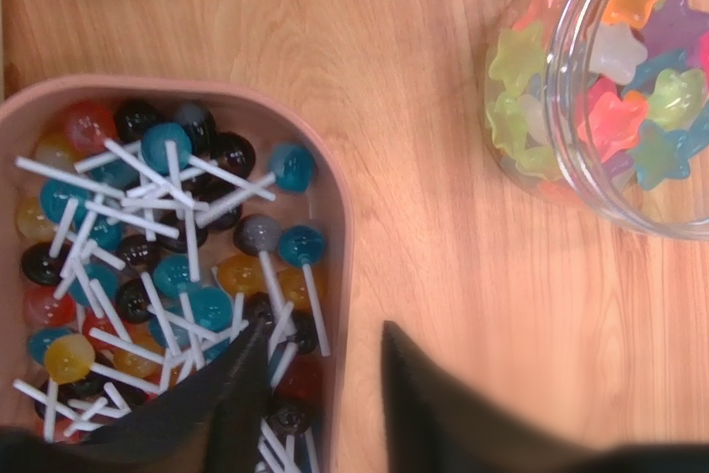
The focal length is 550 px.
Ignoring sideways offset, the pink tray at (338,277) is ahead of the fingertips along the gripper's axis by 2.3 cm.
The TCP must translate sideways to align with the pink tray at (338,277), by 0.4 cm to the right.
